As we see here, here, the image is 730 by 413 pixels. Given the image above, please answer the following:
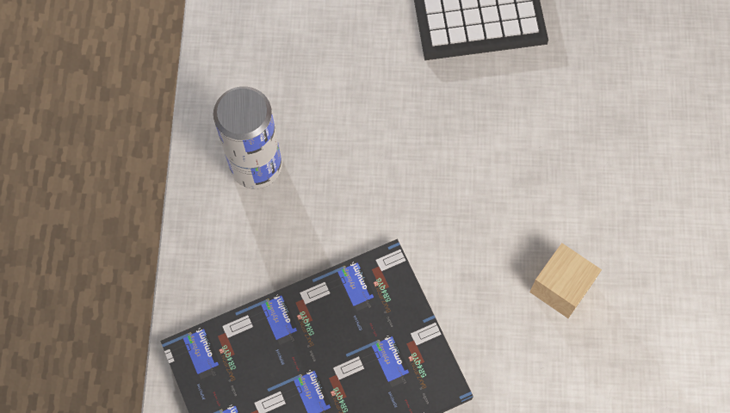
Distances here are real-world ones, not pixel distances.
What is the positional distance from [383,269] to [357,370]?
0.101m

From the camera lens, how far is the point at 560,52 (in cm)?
120.5

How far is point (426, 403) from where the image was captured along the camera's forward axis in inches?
41.98

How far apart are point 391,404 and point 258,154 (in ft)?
0.862

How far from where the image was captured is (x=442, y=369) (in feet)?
3.532

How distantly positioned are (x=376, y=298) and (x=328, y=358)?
0.240 feet

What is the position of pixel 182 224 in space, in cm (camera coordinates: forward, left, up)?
(114.5, 18.2, -1.8)

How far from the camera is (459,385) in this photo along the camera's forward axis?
3.515 ft

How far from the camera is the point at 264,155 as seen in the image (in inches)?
42.64

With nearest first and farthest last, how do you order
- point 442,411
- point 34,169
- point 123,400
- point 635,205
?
point 442,411, point 635,205, point 123,400, point 34,169

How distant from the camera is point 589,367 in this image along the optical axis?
1094mm

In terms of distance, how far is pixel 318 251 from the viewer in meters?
1.134

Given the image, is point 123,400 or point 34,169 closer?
point 123,400

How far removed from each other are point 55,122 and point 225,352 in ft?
3.872

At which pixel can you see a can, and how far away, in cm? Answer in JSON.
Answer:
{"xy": [248, 137], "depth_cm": 103.3}

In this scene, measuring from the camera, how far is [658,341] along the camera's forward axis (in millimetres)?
1102

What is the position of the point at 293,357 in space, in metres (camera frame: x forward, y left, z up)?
(1.082, 0.067, -0.142)
